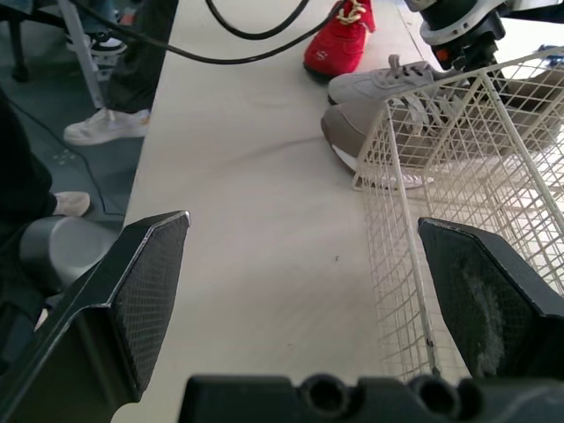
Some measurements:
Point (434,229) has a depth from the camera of 9.3 centimetres.
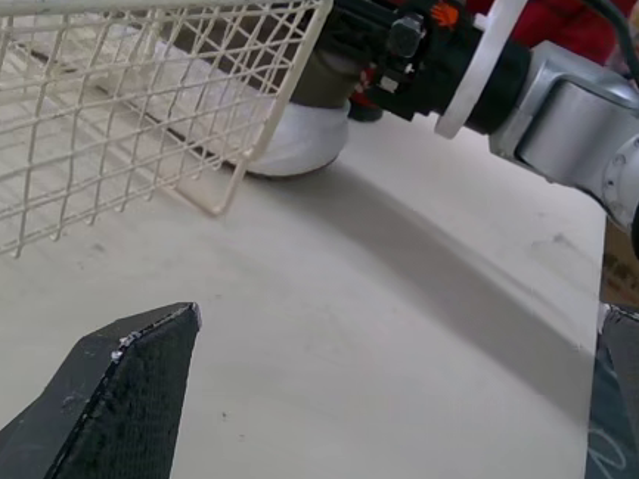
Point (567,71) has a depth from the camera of 28.2 centimetres.
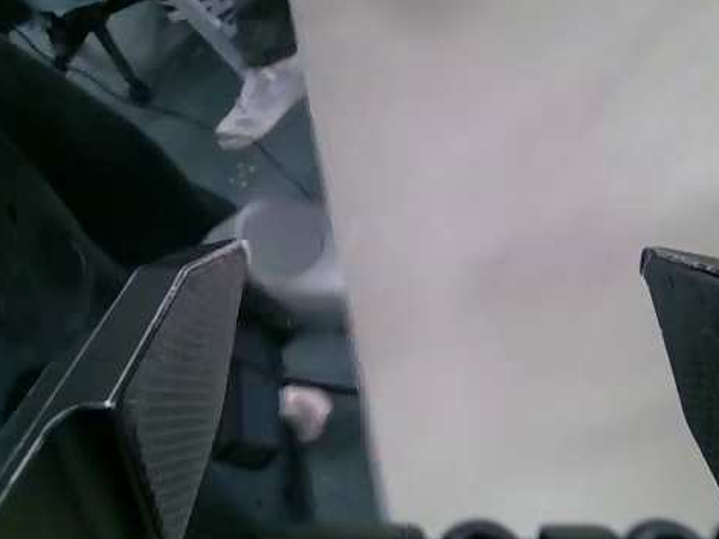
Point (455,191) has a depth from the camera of 22.3 centimetres.
